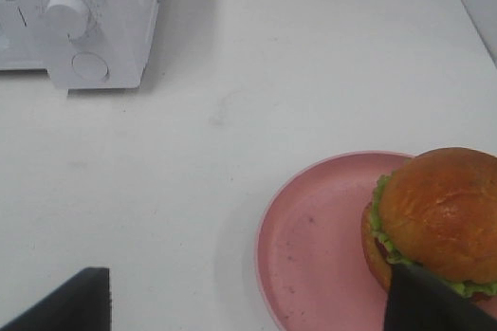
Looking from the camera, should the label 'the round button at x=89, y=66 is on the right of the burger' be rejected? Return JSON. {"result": "yes"}
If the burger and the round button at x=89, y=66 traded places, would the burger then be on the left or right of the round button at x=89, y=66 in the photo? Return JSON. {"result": "left"}
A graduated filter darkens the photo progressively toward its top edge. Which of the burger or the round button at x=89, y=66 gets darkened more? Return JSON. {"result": "the round button"}
